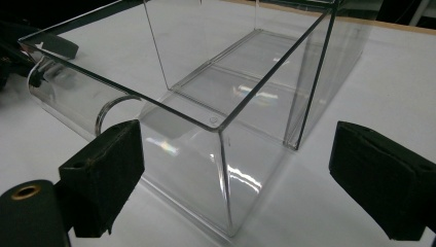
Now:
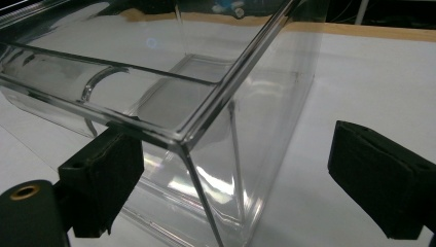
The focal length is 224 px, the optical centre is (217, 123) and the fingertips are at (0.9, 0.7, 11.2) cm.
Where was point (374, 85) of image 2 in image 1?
[412, 65]
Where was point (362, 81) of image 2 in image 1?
[402, 61]
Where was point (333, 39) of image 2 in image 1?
[382, 31]
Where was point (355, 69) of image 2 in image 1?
[397, 53]
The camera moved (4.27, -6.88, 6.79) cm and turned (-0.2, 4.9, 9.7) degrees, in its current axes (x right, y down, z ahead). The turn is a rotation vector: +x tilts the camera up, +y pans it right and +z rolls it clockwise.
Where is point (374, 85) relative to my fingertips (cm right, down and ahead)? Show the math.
Same point in image 1: (412, 65)
Lens distortion: small
Corrected for the turn = (412, 65) rotated by (0.2, -4.9, -9.7) degrees = (369, 39)
Disparity in y = 39 − 85 = -46 px
Pixels from centre = 39 − 123 = -84 px
Depth = (focal length × move down − pixels from centre × move ahead) ÷ disparity = (224 × (-6.88) − (-84) × 6.79) ÷ (-46) = (-1541.12 − (-570.36)) ÷ (-46) = -970.76 ÷ (-46) = 21.1 cm
Right of the camera = (x − centre x) × depth ÷ focal length = (374 − 217) × 21.1 ÷ 224 = 14.8 cm
Down from the camera = (y − centre y) × depth ÷ focal length = (85 − 123) × 21.1 ÷ 224 = -3.6 cm
Offset = (right, down, depth) − fingertips = (14.8, -3.6, 21.1) − (0.9, 0.7, 11.2) = (13.9, -4.3, 9.9) cm
Is that point where the fingertips would close? no
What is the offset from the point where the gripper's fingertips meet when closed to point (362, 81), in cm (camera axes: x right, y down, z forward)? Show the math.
Same point in image 1: (402, 61)
Lens distortion: small
Corrected for the turn = (402, 61) rotated by (0.2, -4.9, -9.7) degrees = (360, 37)
Disparity in y = 37 − 81 = -44 px
Pixels from centre = 37 − 123 = -86 px
Depth = (focal length × move down − pixels from centre × move ahead) ÷ disparity = (224 × (-6.88) − (-86) × 6.79) ÷ (-44) = (-1541.12 − (-583.94)) ÷ (-44) = -957.18 ÷ (-44) = 21.8 cm
Right of the camera ≈ 14.3 cm
Down from the camera ≈ -4.0 cm
Offset = (right, down, depth) − fingertips = (14.3, -4.0, 21.8) − (0.9, 0.7, 11.2) = (13.4, -4.7, 10.6) cm
Is that point where the fingertips would close? no
